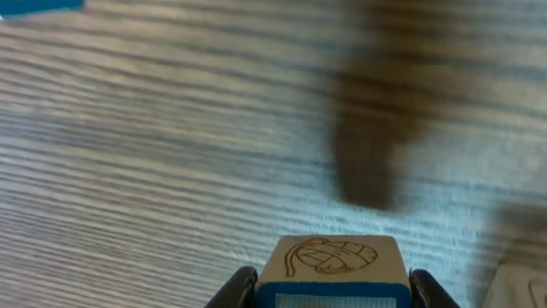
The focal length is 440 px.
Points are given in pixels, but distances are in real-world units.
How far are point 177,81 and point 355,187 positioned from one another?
0.062 m

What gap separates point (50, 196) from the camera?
0.171 m

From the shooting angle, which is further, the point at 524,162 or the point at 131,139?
the point at 131,139

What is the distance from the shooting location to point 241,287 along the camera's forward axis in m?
0.085

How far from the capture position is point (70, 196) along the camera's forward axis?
0.168 m

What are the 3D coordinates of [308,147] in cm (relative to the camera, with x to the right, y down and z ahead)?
(1.1, -0.2, 13.0)

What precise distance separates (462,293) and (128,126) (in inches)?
4.68

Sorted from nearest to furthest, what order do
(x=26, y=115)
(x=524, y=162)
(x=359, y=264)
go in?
(x=359, y=264) → (x=524, y=162) → (x=26, y=115)

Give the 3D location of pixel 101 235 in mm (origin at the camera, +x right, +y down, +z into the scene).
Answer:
(-62, 30, 171)

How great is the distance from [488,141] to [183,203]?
0.099 m

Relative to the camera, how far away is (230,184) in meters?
0.144

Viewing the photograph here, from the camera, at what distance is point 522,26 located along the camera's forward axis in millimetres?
98

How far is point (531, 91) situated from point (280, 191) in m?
0.078

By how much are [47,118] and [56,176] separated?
0.022m

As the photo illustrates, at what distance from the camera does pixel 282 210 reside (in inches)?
5.59

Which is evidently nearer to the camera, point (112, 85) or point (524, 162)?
point (524, 162)

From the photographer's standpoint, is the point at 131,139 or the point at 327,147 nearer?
the point at 327,147

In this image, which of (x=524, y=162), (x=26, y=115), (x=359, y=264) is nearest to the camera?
(x=359, y=264)

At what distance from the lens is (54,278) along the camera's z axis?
189 mm

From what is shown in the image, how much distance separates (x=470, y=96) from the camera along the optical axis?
10.9cm

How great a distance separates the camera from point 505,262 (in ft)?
0.409

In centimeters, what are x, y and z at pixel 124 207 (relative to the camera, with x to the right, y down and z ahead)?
(-5.1, 1.8, 16.2)

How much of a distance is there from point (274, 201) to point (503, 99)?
0.074 metres
